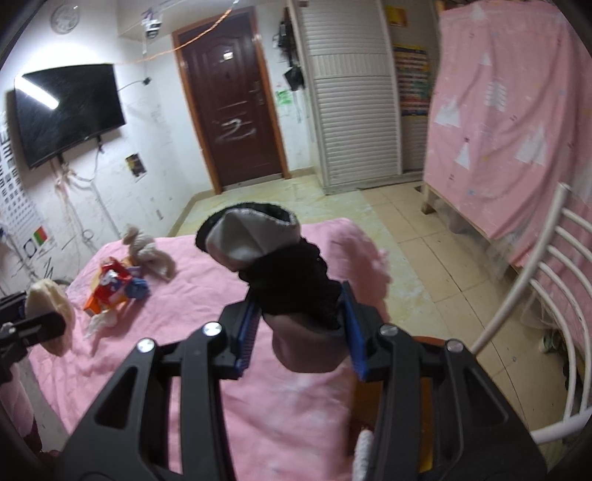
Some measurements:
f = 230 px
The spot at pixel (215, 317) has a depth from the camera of 22.7 centimeters.
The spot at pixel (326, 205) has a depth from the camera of 190.5 centimeters.
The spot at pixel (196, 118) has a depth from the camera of 204.1 centimeters.
